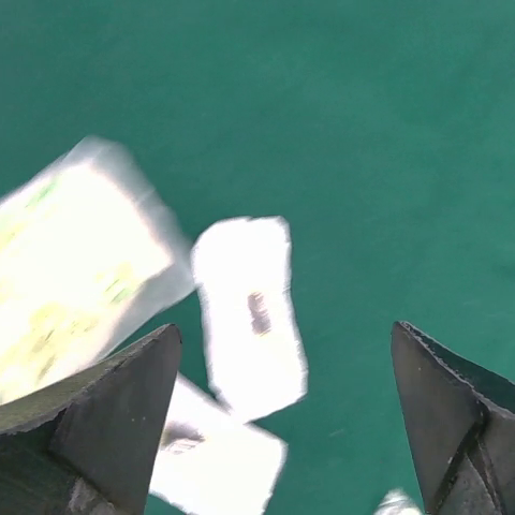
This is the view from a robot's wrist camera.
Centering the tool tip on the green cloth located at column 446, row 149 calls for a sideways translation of 112 mm right.
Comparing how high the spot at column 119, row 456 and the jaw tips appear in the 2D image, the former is lower.
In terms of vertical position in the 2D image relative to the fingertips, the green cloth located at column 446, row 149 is further up.
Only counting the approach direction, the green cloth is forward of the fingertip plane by 188 mm.
